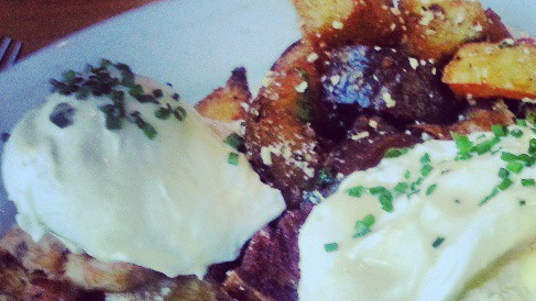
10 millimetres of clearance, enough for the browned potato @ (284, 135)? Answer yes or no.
No

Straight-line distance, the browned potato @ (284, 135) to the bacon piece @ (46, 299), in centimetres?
Roughly 8.1 centimetres

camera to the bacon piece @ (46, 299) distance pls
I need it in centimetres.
Roughly 30.5 centimetres

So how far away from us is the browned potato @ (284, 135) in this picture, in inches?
Roughly 12.4 inches

